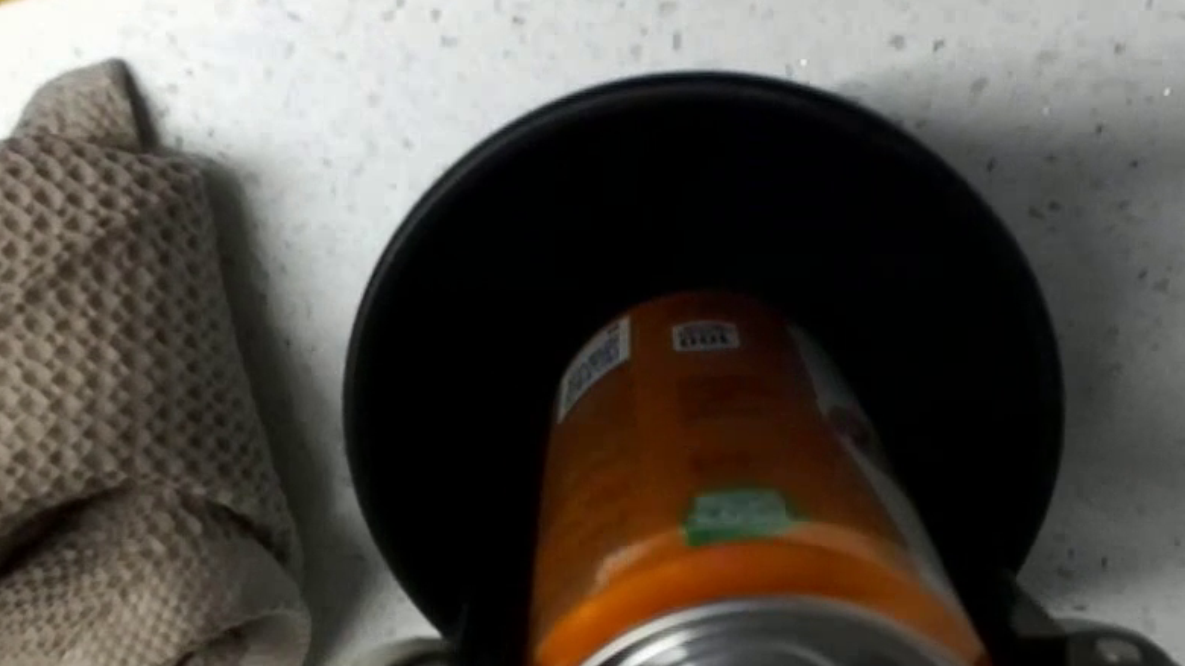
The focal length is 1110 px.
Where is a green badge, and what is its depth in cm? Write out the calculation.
Position in the image: (739, 513)
Edges: (684, 522), (787, 507)
Size in pixels = √((787 − 684)² + (522 − 507)²) = 104 px
Real size ≈ 1.3 cm
Distance from the camera = focal length × real size / size in pixels = 1110 × 1.3 / 104 = 13.9 cm
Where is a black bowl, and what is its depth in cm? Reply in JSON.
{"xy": [678, 183], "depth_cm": 19.4}
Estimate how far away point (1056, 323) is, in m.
0.231
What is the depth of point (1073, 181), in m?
0.221
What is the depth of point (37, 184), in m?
0.221
